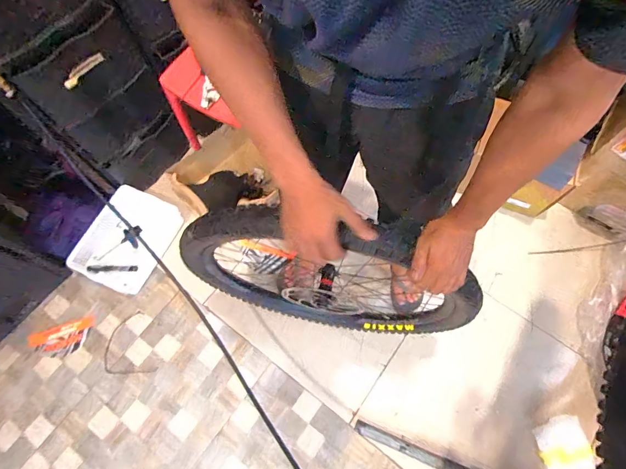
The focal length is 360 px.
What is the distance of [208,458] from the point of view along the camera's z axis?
1060 mm

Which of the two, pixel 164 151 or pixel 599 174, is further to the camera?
pixel 164 151

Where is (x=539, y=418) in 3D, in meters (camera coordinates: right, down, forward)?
(0.664, 0.541, 1.039)

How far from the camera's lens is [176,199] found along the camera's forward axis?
4.805ft

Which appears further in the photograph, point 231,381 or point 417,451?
point 231,381

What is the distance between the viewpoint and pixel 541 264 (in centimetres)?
124.9

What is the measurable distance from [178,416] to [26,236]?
70.4 centimetres

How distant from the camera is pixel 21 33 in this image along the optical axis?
0.804 m

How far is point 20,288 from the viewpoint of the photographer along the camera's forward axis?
1.183 m

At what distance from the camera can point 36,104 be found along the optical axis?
89.0 cm

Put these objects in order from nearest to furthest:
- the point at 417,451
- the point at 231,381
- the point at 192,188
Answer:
the point at 417,451 → the point at 231,381 → the point at 192,188

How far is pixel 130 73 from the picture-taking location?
1.070m

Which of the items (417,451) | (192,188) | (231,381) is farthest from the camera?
(192,188)

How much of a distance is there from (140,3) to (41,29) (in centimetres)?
28.1

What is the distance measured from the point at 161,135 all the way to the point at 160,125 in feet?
0.126

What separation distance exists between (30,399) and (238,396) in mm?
639

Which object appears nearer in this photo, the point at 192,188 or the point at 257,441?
the point at 257,441

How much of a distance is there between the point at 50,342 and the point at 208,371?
0.531 metres

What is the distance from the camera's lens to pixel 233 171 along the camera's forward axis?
139.8cm

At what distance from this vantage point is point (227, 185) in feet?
4.516

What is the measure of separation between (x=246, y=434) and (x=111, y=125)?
3.291 feet

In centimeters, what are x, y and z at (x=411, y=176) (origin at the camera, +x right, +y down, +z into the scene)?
(17.9, -10.6, 65.0)

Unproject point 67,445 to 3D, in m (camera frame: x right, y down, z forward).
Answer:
(-0.718, 0.619, 1.086)
